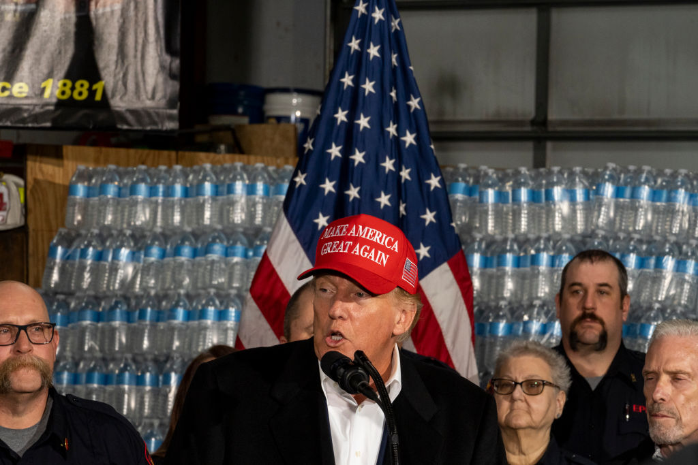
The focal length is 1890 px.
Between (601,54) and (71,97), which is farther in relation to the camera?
(601,54)

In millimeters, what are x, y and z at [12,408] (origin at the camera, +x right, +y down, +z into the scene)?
(-1252, 657, 7021)

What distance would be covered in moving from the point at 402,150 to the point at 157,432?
3383 mm

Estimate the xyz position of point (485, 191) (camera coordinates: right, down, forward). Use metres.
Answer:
(1.01, -0.30, 14.00)

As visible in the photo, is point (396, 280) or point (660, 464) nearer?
point (660, 464)

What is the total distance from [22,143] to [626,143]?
7.57m

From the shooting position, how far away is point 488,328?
13.5 meters

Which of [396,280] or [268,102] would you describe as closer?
[396,280]

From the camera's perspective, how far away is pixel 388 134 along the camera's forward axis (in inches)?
459

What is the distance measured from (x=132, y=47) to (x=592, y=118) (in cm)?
749

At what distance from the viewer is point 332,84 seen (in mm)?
11778

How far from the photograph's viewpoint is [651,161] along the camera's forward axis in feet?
67.0

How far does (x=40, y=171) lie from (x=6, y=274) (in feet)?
2.93

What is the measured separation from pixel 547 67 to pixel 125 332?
811 centimetres

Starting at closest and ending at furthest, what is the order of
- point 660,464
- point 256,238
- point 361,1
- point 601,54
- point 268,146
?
point 660,464 → point 361,1 → point 256,238 → point 268,146 → point 601,54

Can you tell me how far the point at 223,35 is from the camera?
2265cm

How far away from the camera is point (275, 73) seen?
884 inches

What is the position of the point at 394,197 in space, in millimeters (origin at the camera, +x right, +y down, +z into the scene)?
(276, -212, 11479)

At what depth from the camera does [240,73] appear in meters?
22.5

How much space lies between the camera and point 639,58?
20671 millimetres

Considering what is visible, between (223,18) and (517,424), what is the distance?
14840 mm

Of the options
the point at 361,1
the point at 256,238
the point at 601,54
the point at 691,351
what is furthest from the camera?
the point at 601,54

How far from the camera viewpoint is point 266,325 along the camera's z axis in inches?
428
